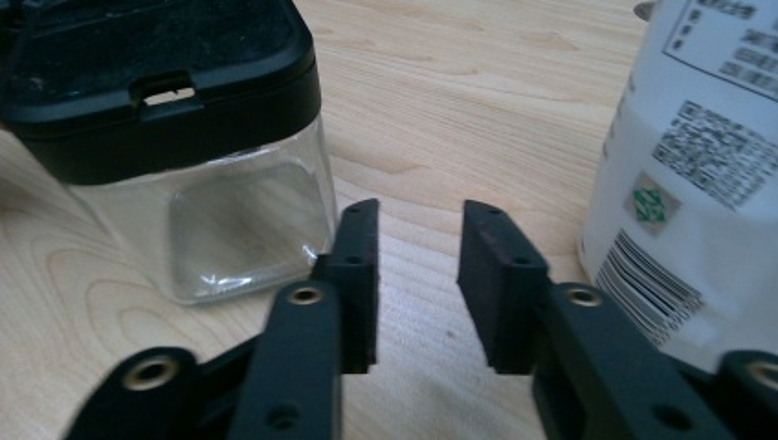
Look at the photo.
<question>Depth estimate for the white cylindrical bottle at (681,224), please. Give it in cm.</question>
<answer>9.1 cm.</answer>
